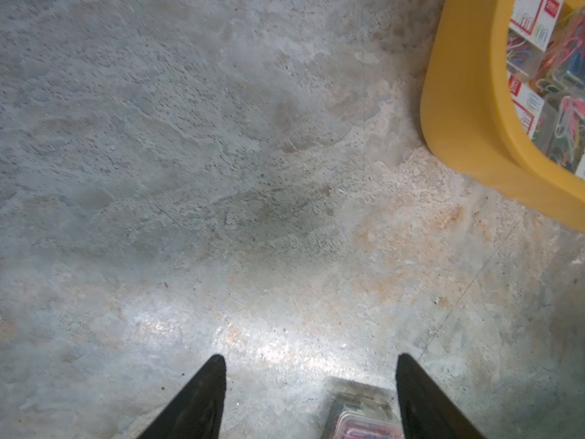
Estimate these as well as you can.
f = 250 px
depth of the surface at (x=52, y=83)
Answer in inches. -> 5.2 inches
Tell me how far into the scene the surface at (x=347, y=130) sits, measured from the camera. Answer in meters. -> 0.159 meters
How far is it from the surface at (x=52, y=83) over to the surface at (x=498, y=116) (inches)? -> 8.2 inches
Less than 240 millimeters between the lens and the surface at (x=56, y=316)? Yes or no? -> yes
